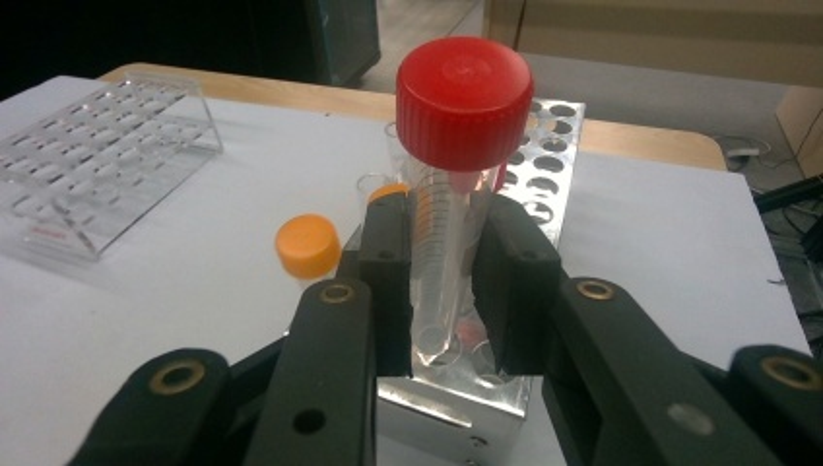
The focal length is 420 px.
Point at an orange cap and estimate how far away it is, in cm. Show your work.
Pixel: (307, 243)
Edge pixels: (279, 259), (337, 234)
Size in the image = √((337 − 279)² + (259 − 234)²) = 63 px
True size ≈ 2.0 cm
Depth = focal length × true size ÷ size in the image = 420 × 2.0 ÷ 63 = 13.3 cm
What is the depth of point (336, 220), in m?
0.34
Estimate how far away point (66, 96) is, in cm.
51.9
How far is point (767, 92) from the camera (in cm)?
188.3
